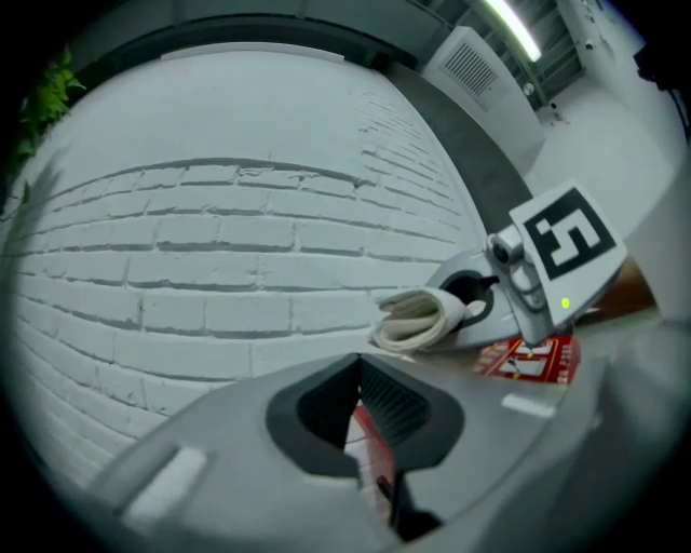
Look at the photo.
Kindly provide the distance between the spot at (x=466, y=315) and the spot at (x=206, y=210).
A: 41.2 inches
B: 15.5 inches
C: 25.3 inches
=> B
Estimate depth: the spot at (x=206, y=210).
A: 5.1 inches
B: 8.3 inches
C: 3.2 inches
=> B
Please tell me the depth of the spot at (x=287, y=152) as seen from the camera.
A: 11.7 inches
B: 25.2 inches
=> A
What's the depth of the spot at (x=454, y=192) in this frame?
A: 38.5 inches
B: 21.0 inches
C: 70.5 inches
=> B
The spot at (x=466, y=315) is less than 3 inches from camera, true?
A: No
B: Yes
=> A
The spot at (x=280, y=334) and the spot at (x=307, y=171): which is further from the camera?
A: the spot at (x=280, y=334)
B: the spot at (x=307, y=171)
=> B
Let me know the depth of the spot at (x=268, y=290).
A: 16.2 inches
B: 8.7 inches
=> B
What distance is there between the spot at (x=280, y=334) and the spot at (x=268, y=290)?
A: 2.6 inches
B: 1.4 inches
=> A
